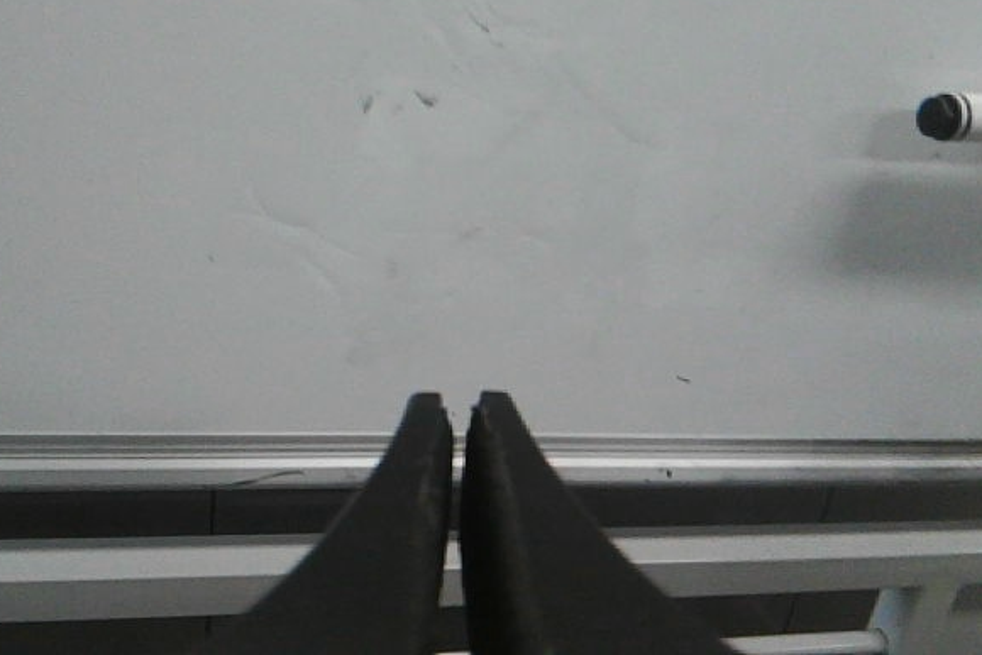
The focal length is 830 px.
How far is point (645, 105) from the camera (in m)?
0.260
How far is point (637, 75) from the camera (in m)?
0.256
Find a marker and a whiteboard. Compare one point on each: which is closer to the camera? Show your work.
Marker: at (948, 117), depth ≈ 27.1 cm
Whiteboard: at (314, 131), depth ≈ 24.5 cm
Depths: 24.5 < 27.1
Closer: whiteboard
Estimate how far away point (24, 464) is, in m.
0.265
